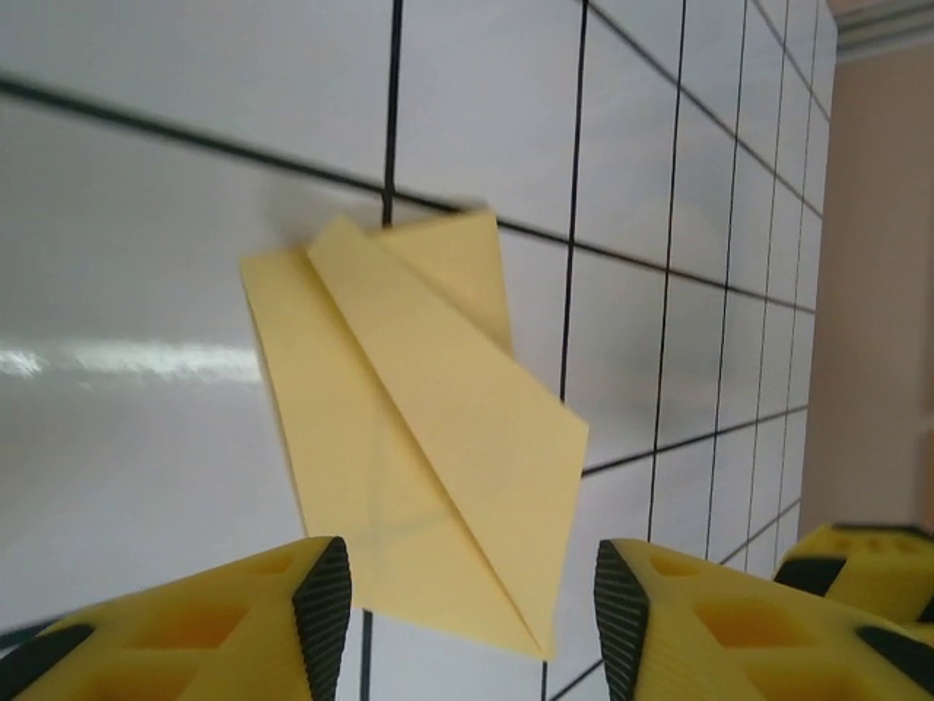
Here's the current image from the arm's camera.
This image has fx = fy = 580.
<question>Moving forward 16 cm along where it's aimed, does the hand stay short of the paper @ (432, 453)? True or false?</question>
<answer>False.</answer>
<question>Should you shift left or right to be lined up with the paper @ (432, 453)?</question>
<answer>From what I can see, left.</answer>
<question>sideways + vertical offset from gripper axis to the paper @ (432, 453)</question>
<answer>Move the gripper 1.1 cm left and 3.2 cm down.</answer>
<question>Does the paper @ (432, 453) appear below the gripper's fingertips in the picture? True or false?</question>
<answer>False.</answer>
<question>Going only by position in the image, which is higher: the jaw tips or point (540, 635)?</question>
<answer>In the image, the jaw tips appear higher than point (540, 635).</answer>
